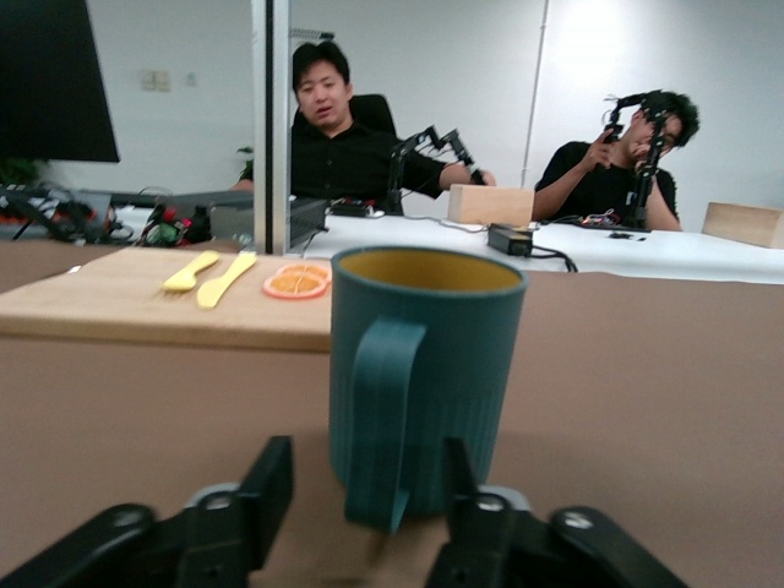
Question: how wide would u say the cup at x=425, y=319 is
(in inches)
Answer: 2.7 in

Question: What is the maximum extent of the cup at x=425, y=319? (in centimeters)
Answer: Roughly 12.0 cm.

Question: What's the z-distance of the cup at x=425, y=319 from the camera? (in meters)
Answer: It's about 0.160 m away.

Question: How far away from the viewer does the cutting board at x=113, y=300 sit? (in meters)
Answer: Depth: 0.371 m.

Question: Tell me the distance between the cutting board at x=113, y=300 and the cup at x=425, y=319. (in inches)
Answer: Roughly 12.3 in.

